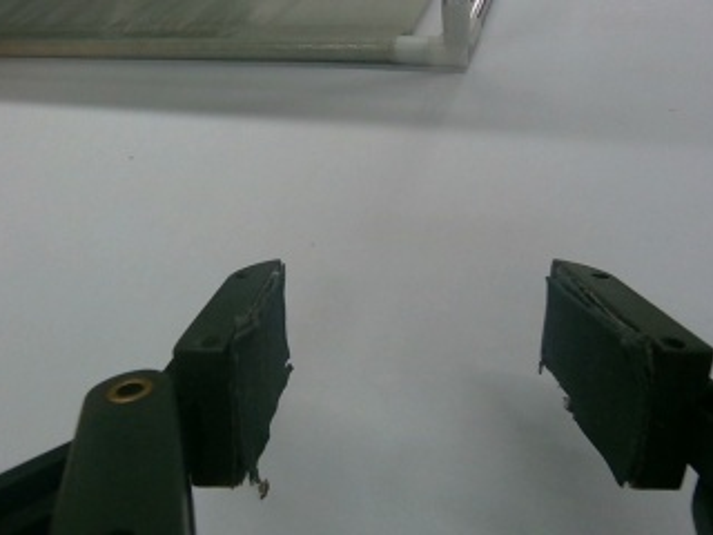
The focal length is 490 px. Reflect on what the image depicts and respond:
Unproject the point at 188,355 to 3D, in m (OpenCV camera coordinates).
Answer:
(-0.024, 0.013, 0.070)

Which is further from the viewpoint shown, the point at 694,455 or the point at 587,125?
the point at 587,125

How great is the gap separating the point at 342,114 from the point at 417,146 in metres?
0.041

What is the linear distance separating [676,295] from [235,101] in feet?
0.649

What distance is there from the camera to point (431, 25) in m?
0.233

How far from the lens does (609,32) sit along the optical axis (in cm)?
20.6

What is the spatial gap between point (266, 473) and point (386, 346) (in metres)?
0.046

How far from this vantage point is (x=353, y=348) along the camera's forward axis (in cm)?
14.1

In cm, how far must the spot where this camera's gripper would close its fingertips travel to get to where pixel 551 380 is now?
4.5

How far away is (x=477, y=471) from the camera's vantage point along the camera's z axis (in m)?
0.114

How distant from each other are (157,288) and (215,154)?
6.9cm

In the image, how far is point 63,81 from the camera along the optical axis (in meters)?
0.282

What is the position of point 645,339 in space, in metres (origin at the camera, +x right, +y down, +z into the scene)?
(0.041, 0.010, 0.067)

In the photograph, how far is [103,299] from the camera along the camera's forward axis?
173 mm

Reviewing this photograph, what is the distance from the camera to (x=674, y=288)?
0.430 ft

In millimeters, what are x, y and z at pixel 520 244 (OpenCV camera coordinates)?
(51, -7, 150)

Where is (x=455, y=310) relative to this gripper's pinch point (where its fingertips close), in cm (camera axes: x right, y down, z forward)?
(1.6, 0.6, 2.9)

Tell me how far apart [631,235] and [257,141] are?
0.149m

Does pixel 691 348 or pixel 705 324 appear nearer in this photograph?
pixel 691 348

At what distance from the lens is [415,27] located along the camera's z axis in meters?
0.235

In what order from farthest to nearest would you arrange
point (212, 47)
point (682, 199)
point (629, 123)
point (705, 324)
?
1. point (212, 47)
2. point (629, 123)
3. point (682, 199)
4. point (705, 324)

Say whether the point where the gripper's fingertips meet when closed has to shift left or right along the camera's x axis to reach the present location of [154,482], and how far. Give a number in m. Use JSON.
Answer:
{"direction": "left", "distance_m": 0.035}

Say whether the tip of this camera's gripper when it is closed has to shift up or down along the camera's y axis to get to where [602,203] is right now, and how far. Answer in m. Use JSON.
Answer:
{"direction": "up", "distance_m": 0.027}

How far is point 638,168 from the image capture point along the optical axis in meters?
0.159

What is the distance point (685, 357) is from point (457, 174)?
11.9 cm

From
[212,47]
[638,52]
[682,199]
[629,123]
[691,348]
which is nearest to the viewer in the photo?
[691,348]

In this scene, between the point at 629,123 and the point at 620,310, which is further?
the point at 629,123
